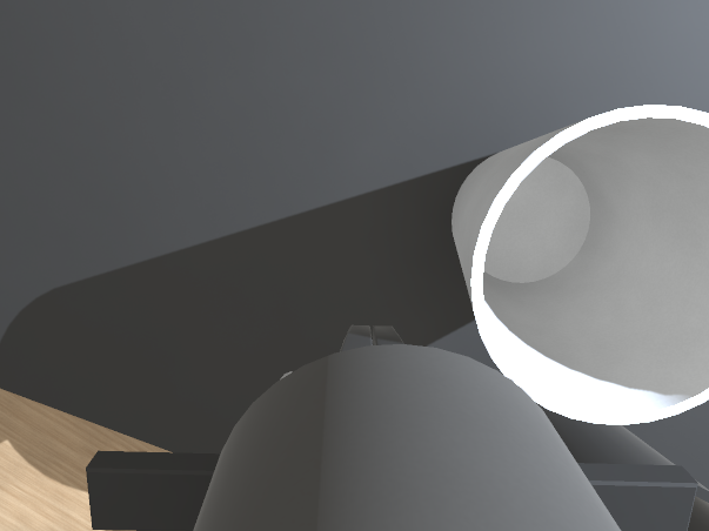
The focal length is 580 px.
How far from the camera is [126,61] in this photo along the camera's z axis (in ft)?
0.73

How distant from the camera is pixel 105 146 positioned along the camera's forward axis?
23.1cm

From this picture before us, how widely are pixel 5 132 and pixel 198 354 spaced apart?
11.9 centimetres

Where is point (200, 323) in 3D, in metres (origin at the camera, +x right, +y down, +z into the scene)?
(-0.067, 0.025, 0.249)

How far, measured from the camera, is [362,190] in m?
0.24

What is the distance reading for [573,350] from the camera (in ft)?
0.62

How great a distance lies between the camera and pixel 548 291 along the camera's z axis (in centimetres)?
23.3

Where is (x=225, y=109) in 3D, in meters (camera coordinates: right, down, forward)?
(-0.051, -0.062, 0.229)

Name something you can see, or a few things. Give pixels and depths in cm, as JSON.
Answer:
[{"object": "cup", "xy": [602, 263], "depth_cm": 22.4}]

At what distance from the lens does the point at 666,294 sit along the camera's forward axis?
18.9 centimetres

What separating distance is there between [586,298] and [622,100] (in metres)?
0.08

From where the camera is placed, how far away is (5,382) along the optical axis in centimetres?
25.3

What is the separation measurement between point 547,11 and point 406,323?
0.14m

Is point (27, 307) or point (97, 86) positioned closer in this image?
point (97, 86)

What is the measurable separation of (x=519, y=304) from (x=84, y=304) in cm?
18.0

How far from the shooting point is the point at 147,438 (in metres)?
0.26
